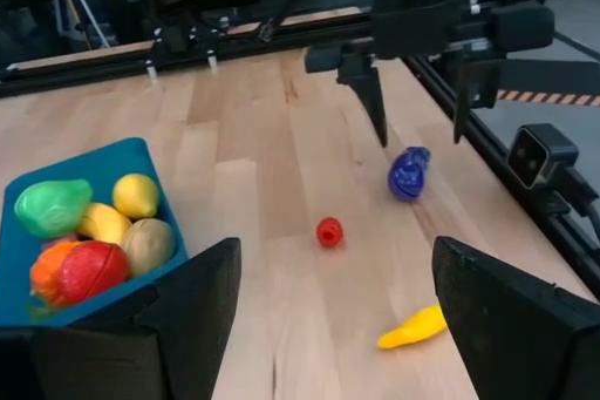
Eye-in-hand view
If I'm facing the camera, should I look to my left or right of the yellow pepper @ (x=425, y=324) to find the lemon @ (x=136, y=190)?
right

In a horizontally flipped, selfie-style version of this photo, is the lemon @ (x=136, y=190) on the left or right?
right

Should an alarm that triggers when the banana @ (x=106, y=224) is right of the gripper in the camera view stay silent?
yes

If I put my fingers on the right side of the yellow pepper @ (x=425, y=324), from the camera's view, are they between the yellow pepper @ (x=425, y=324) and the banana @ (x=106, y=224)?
no

